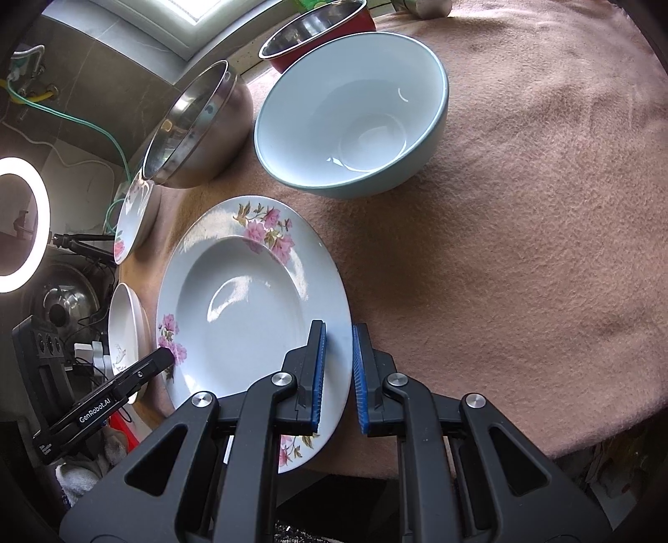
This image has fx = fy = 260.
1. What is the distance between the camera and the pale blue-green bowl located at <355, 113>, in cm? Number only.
14.7
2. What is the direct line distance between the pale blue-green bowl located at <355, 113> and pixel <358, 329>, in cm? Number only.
13.2
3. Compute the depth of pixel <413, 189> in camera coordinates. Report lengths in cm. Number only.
14.4
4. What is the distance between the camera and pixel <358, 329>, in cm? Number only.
11.0
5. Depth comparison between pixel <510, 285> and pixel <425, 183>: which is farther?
pixel <425, 183>
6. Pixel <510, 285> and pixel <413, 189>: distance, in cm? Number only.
7.9
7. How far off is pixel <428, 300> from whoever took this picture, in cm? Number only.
12.9
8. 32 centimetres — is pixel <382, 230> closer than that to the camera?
Yes.
